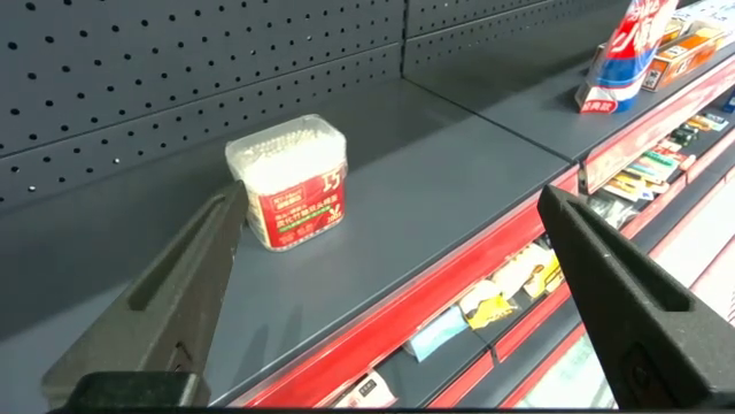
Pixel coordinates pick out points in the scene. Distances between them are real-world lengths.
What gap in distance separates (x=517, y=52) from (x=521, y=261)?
40.2 centimetres

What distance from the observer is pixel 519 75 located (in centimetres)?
60.5

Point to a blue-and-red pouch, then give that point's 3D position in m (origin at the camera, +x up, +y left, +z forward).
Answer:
(626,58), at (0.186, -0.313, 0.448)

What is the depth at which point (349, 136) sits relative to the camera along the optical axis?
0.48 meters

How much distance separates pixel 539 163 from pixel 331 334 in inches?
11.86

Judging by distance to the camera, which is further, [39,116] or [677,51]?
[677,51]

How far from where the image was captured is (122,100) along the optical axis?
409mm

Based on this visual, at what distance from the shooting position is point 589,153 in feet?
1.42

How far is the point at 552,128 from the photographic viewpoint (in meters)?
0.48

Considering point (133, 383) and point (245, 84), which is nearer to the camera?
point (133, 383)

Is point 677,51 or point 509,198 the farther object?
point 677,51

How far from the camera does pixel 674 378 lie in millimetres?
74

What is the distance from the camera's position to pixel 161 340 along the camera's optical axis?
0.08 metres

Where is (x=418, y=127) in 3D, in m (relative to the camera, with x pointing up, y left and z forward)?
(0.113, -0.072, 0.495)

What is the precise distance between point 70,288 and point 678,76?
816 mm

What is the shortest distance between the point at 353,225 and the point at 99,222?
25.5 centimetres

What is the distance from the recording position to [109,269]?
34.0 centimetres

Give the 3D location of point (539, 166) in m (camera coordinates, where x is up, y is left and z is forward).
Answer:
(0.053, -0.196, 0.422)
